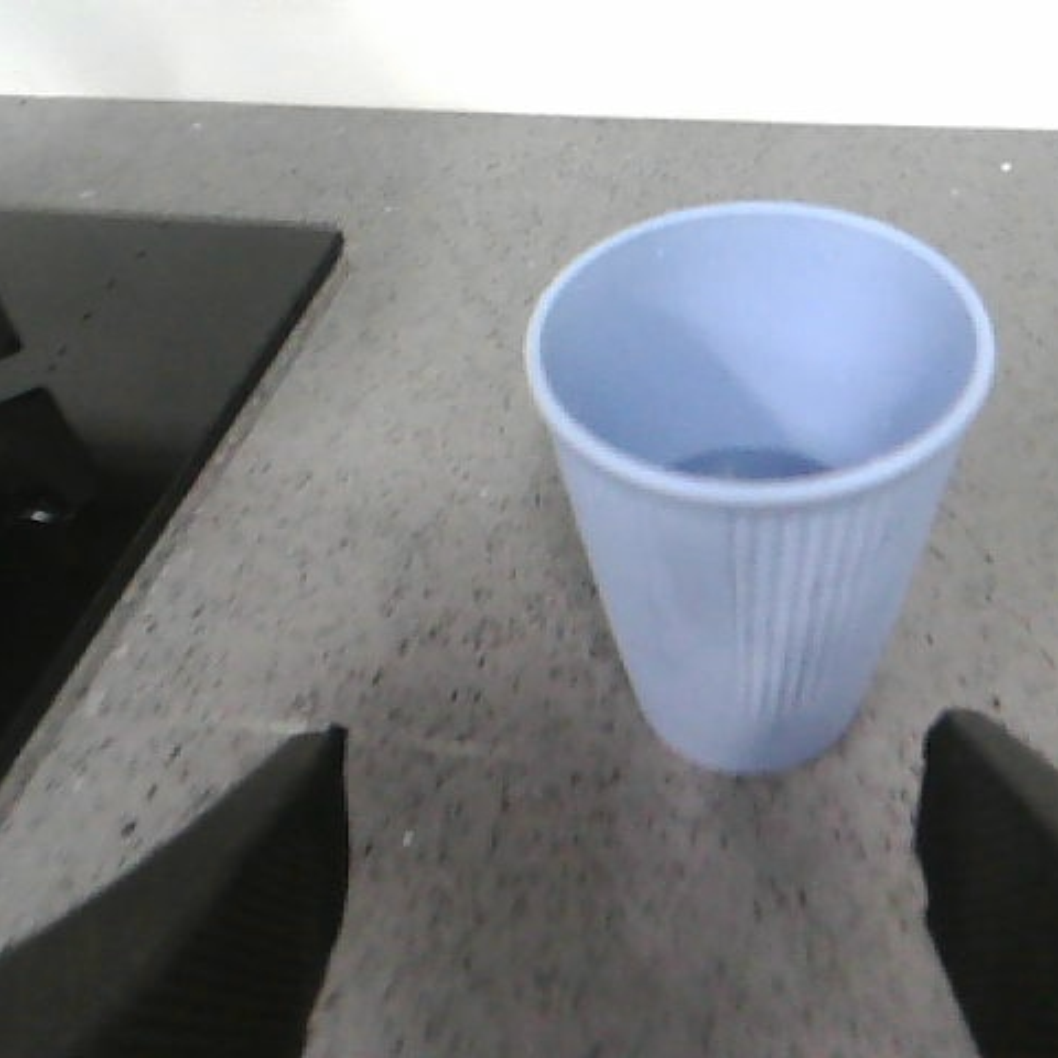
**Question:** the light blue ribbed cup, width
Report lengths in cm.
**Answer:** 7.4

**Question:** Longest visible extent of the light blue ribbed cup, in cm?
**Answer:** 10.5

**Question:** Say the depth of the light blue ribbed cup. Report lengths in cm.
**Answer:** 16.7

